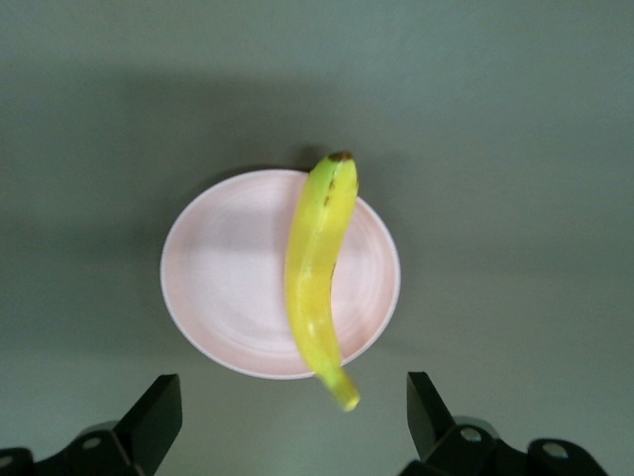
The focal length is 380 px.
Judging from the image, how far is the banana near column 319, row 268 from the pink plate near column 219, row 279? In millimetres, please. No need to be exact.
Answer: About 101 mm.
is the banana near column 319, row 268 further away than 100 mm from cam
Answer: Yes.
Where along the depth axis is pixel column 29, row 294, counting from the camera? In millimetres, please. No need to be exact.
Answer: About 342 mm.
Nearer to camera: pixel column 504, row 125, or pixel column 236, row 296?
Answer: Pixel column 504, row 125.
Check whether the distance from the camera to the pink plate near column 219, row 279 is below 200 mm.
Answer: No.
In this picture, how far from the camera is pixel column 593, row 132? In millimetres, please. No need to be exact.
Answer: About 297 mm.
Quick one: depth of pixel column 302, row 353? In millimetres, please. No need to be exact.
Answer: About 322 mm.
